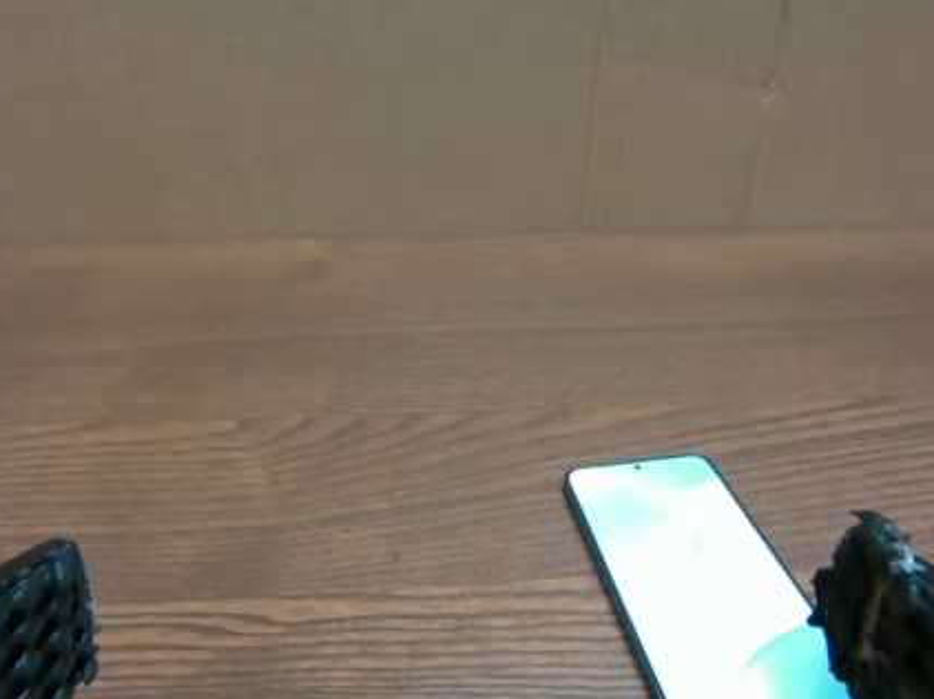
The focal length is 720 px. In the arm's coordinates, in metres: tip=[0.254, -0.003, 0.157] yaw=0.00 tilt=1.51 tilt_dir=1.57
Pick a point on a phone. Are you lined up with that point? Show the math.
Phone: at (700, 587)
Where the gripper would land if lowered straight down: below the picture
Gap right in the picture ≈ 0.107 m
Gap up in the picture ≈ 0.129 m
Picture right, in the arm's axes = (cos(yaw), sin(yaw)) = (cos(0.00), sin(0.00)) = (1.000, 0.000)
Picture up, in the arm's axes = (-sin(yaw), cos(yaw)) = (0.000, 1.000)
Move = gap right × picture right + gap up × picture up = 0.107 × (1.000, 0.000) + 0.129 × (0.000, 1.000) = (0.107, 0.129) m
Goal = tip + move = (0.254, -0.003) + (0.107, 0.129) = (0.361, 0.126) m
Distance to move = √(0.107² + 0.129²) = 0.168 m
Lined up (within 0.02 m)? 0.168 ≥ 0.02, so no
